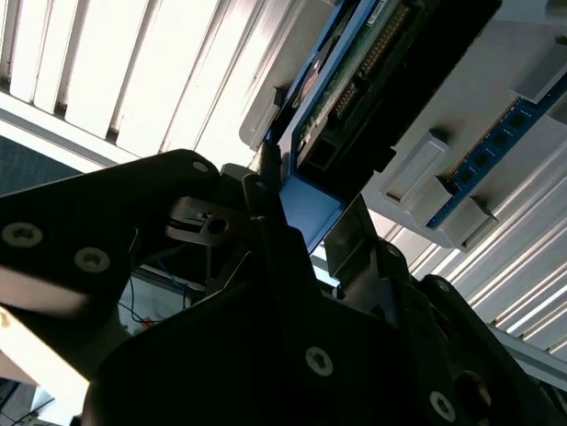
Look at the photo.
Q1. Could you work out the distance between the point at (168, 200) and the point at (456, 74)? (in mm)
A1. Estimated: 217 millimetres.

Q2. Let me know the depth of the point at (456, 74). (in mm)
A2. Estimated at 234 millimetres.

Q3. Do you think the point at (216, 217) or the point at (234, 26) is closer to the camera?
A3. The nearer one is the point at (216, 217).

Q4. the point at (102, 178) further from lens than the point at (91, 275)
A4. yep

Q5. Could you estimate how much farther the point at (76, 97) is from the camera than the point at (168, 200)? (in mm)
A5. Just about 161 millimetres.

